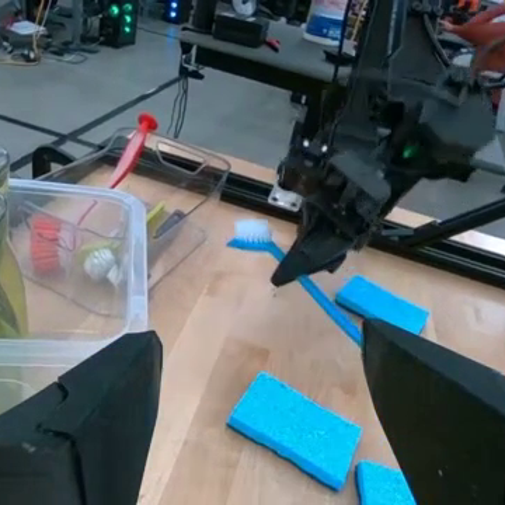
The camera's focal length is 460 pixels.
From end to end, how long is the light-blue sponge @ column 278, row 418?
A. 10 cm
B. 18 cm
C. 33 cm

A

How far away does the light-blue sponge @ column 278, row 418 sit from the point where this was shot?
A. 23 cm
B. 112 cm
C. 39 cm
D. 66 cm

C

